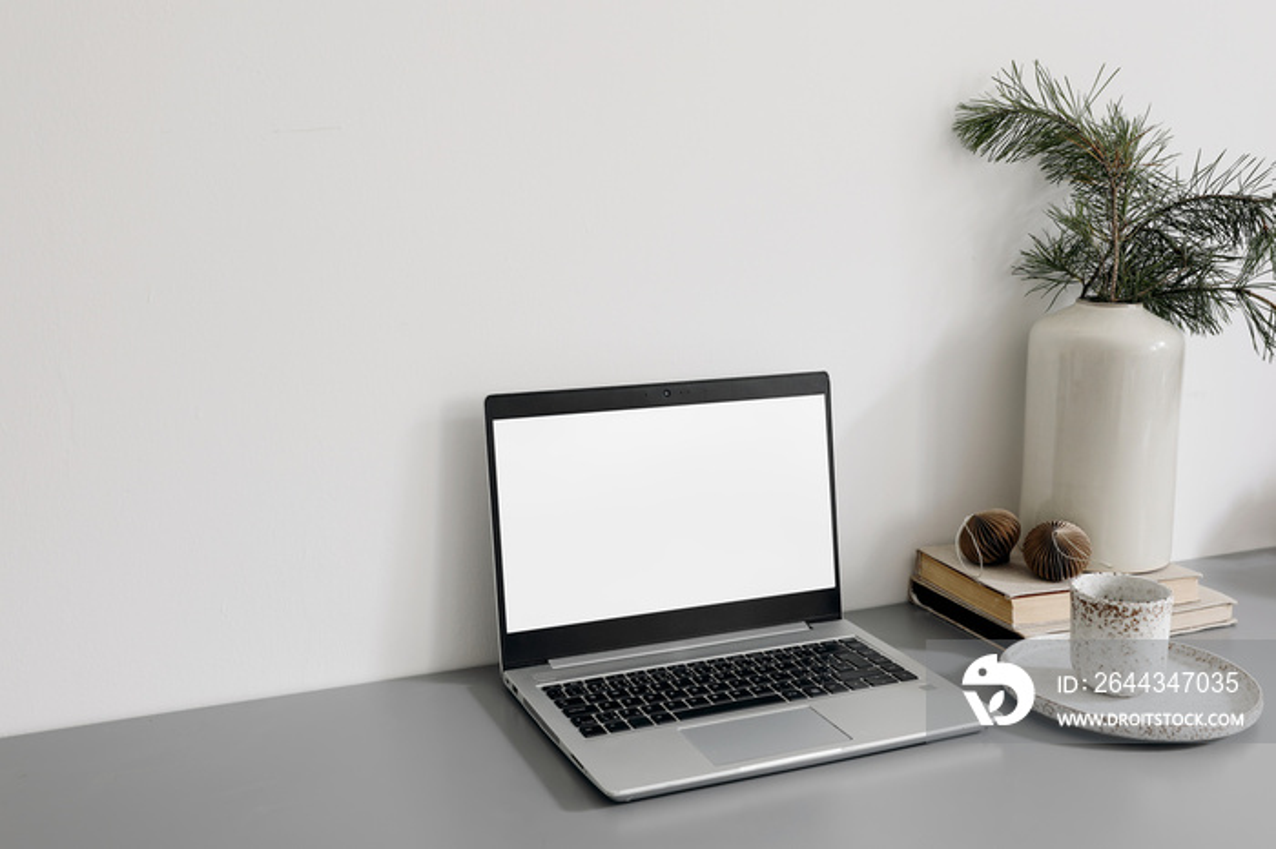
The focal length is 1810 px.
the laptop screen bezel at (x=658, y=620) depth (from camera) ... 142.9cm
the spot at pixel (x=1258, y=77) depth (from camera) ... 166.5cm
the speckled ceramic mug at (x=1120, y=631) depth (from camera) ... 132.4cm
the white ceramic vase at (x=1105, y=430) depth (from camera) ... 150.6cm
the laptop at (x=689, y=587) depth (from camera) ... 144.2cm
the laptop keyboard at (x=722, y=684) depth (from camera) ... 136.3cm
